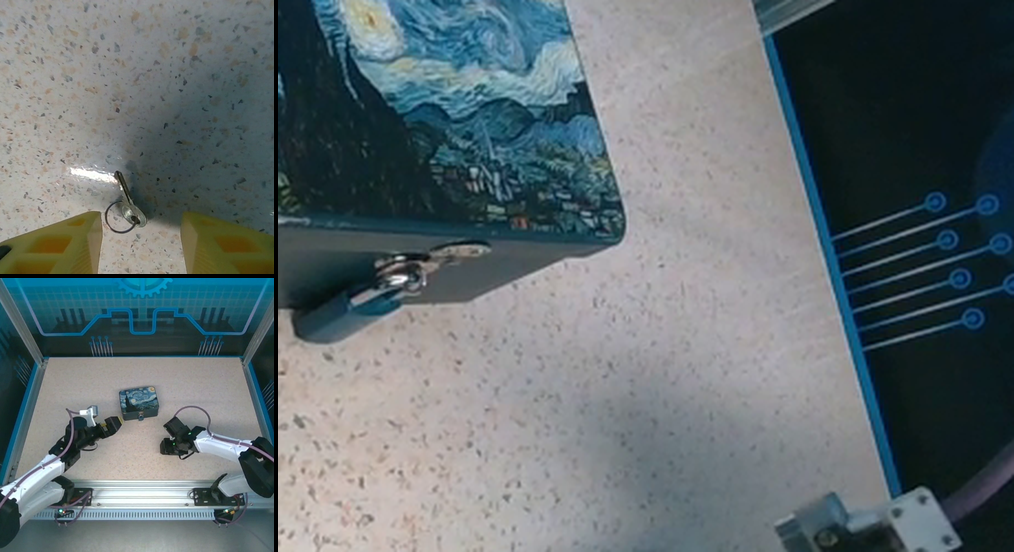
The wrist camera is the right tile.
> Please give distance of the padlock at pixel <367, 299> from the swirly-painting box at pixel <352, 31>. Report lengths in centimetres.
7.8 centimetres
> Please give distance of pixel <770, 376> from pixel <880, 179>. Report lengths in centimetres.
33.4 centimetres
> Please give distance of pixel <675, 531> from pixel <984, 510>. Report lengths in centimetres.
43.4 centimetres
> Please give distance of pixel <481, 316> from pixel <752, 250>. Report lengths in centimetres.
32.9 centimetres
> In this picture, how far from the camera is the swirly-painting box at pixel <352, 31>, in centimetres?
21.9 centimetres
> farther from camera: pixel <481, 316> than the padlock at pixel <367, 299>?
yep
